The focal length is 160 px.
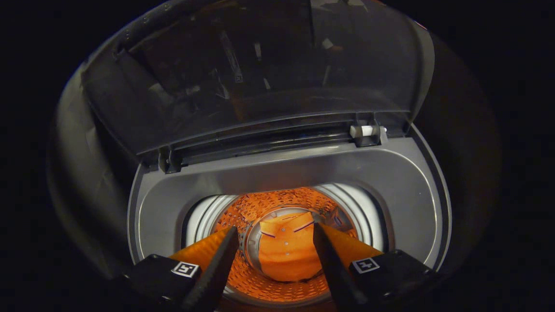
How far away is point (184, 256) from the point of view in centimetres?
7.3

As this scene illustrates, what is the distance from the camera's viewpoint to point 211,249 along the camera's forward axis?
0.306 ft

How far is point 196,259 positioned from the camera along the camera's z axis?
0.07 metres

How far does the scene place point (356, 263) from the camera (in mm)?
60
